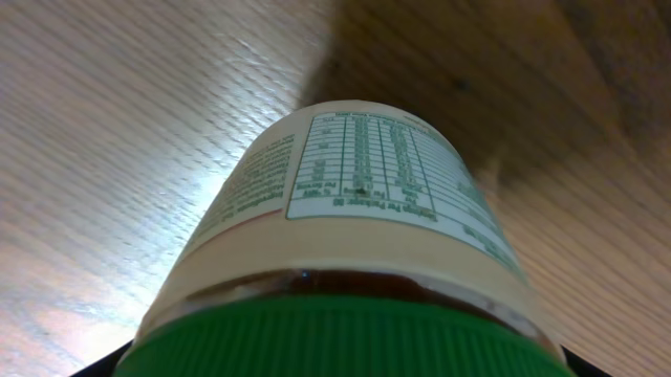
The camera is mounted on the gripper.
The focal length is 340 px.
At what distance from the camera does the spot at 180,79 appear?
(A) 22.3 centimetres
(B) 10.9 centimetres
B
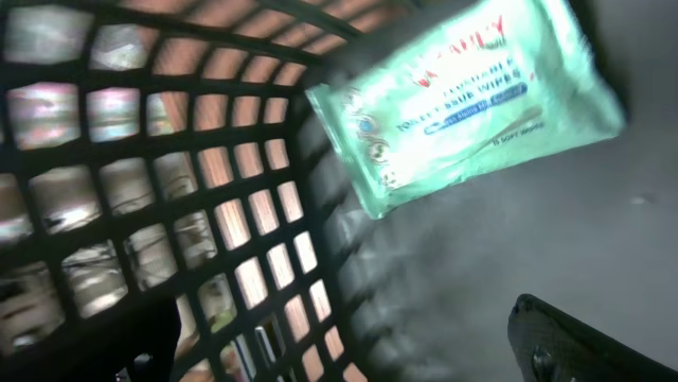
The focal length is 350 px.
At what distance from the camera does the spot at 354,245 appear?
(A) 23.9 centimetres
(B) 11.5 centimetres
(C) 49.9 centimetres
A
